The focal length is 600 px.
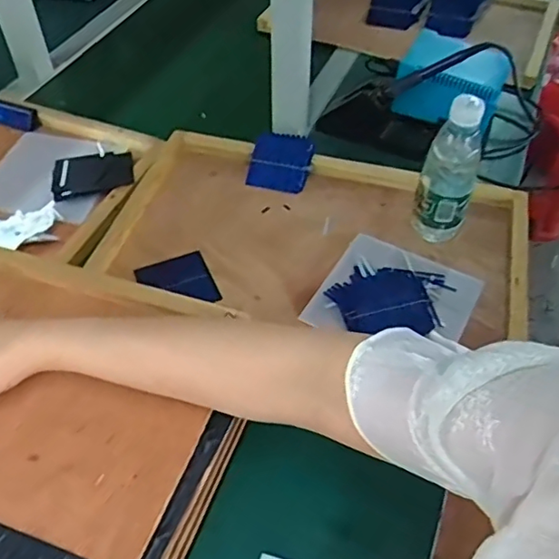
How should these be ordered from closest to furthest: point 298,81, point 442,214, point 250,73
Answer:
1. point 442,214
2. point 298,81
3. point 250,73

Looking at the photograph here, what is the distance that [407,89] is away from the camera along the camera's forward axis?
0.797m

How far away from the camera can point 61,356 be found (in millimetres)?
439

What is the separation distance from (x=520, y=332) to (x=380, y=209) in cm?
22.6

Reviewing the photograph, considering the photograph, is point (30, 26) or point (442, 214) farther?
point (30, 26)

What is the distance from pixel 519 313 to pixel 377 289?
0.499 ft

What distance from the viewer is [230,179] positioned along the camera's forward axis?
774 millimetres

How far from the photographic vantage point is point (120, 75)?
4.396 feet

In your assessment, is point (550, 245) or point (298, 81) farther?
point (550, 245)

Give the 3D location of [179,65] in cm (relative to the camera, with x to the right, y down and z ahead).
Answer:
(-22.0, -46.9, 131.1)

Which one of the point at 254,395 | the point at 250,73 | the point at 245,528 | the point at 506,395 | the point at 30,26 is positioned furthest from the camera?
the point at 250,73

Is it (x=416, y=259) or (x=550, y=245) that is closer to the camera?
(x=416, y=259)

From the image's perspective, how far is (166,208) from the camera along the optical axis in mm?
740

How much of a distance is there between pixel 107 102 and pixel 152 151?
2.197ft

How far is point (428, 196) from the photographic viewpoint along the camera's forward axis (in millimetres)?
658

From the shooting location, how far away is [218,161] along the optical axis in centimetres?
78.2

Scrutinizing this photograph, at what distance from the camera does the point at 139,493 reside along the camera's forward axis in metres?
0.433

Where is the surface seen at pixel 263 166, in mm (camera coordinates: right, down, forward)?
(-21, -147, 775)

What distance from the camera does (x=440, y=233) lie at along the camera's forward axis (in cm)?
69.1

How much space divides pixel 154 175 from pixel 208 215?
96 mm

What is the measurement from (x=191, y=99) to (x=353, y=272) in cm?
85.8

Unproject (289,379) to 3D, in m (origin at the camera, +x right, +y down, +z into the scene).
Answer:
(0.007, 0.069, 0.408)

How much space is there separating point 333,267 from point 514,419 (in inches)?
15.70
